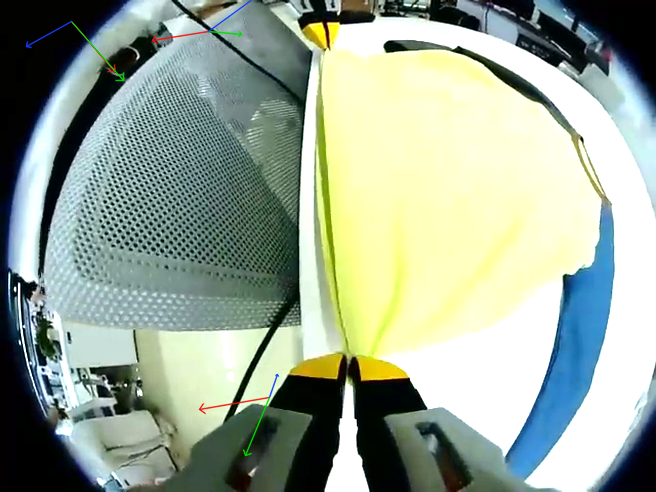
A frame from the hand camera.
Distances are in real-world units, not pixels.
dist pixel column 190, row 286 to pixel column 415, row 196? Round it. 16 centimeters.
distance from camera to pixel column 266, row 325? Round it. 13 centimeters.
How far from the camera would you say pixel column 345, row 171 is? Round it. 16 centimeters.
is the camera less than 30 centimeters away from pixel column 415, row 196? Yes.
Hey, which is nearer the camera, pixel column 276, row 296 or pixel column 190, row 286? Pixel column 190, row 286.
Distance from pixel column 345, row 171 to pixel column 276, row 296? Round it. 11 centimeters.
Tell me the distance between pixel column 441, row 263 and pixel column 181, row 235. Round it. 16 centimeters.
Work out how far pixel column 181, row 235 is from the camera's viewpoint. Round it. 10 centimeters.
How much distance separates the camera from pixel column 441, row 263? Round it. 14 centimeters.
